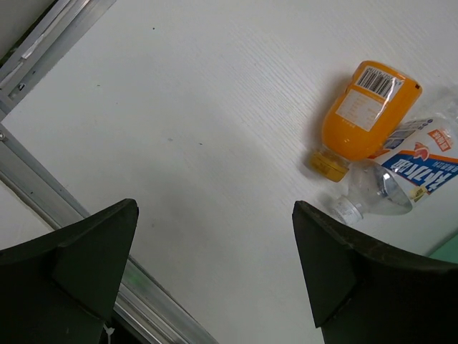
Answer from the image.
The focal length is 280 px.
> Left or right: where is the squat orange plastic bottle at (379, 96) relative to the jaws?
right
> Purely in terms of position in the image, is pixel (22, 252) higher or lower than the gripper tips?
lower
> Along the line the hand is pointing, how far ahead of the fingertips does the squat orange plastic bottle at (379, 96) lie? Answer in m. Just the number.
0.133
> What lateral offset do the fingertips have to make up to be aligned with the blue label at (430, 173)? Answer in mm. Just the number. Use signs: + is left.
-201
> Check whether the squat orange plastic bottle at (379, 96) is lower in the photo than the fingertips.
no
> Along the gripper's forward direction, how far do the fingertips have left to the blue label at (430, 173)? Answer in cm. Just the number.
8.7
